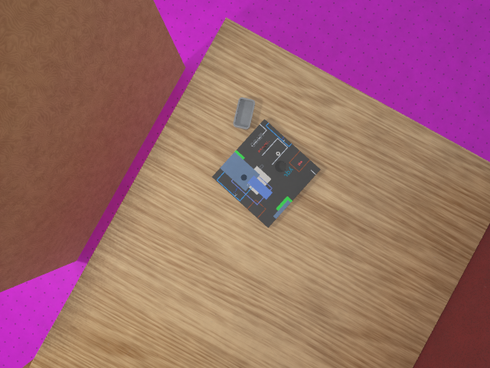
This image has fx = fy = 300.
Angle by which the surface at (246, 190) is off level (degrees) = 0
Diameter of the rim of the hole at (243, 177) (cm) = 1.4
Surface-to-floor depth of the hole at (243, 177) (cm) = 0.8
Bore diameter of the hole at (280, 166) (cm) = 2.6
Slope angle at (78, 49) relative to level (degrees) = 90
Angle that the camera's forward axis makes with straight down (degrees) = 1
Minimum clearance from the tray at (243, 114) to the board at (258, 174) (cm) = 1.2
